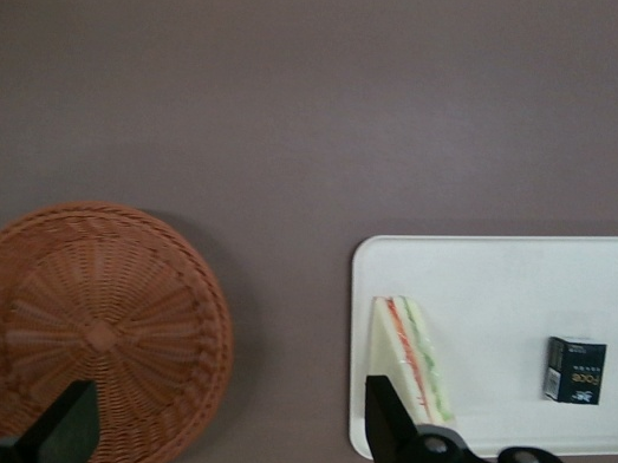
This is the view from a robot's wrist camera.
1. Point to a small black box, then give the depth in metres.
(574, 371), 0.54 m
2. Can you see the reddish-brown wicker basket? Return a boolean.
True
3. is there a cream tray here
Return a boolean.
True
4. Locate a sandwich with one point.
(418, 356)
